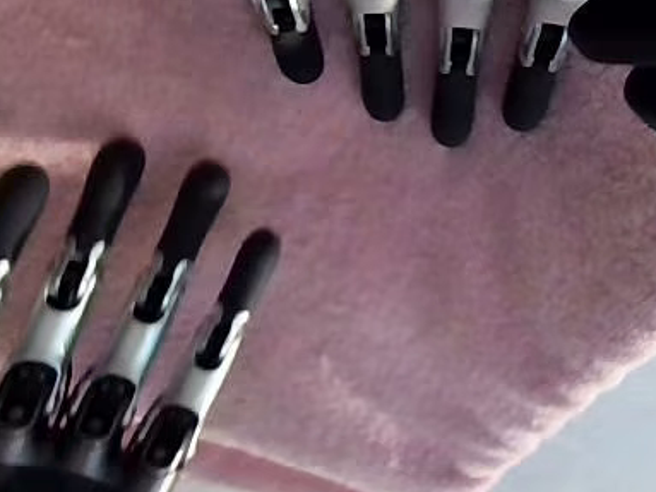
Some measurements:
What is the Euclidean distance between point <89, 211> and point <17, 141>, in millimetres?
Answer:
approx 49 mm
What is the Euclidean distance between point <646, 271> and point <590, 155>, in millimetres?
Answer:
approx 47 mm
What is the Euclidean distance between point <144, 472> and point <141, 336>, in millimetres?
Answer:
approx 42 mm
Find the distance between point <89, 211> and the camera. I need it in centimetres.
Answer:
Close to 19.2 cm.
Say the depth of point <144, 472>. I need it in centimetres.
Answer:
Approximately 18.4 cm.
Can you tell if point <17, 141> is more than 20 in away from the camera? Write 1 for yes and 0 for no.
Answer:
0
